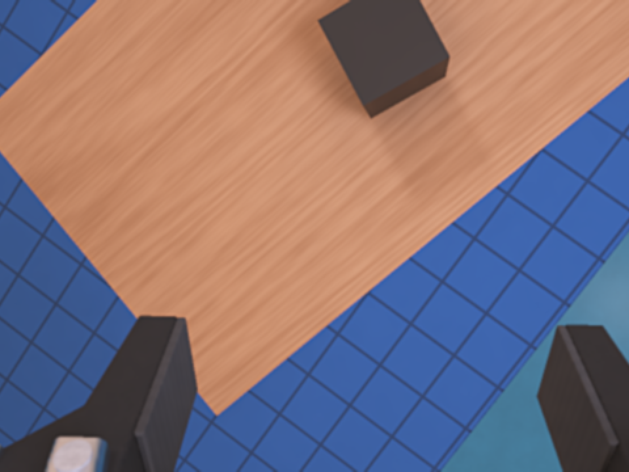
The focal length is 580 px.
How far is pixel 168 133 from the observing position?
416 mm

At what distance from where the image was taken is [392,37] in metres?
0.329

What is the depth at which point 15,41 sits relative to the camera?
1.417 feet

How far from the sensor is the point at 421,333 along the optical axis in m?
0.393

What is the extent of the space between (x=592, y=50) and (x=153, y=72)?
295 mm

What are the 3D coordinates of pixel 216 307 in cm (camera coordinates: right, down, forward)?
(-6.9, 5.1, 41.8)

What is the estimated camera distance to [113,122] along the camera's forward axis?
42.2 centimetres

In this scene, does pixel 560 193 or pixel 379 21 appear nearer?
pixel 379 21

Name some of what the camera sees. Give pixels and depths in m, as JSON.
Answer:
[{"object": "cube", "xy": [385, 50], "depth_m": 0.330}]

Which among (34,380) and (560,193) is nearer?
(560,193)

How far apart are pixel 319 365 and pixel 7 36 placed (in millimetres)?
327

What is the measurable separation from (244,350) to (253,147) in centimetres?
14.4

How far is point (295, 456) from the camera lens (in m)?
0.415

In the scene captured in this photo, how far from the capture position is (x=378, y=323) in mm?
398

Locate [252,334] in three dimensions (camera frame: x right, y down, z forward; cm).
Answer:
(-4.4, 7.0, 41.5)

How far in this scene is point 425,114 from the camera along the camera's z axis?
383mm

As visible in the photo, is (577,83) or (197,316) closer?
(577,83)

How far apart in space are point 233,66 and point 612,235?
27.8 cm
